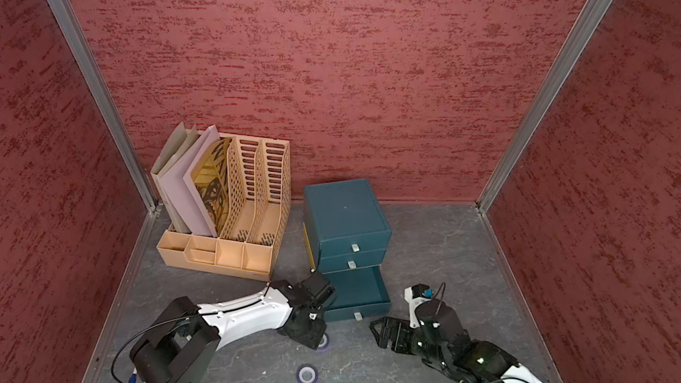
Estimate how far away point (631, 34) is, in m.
0.715
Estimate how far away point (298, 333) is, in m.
0.775
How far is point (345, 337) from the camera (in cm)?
92.4
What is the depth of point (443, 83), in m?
0.932
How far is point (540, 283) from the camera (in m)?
0.991
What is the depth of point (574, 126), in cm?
87.1
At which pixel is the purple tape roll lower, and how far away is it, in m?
(307, 375), 0.857 m
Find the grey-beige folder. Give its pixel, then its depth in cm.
(182, 137), 96.8 cm
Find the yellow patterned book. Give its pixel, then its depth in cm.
(211, 177), 100.6 cm
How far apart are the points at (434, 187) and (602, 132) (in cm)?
48.9
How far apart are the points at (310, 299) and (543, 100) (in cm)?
85.1
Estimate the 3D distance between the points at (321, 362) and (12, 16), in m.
0.984
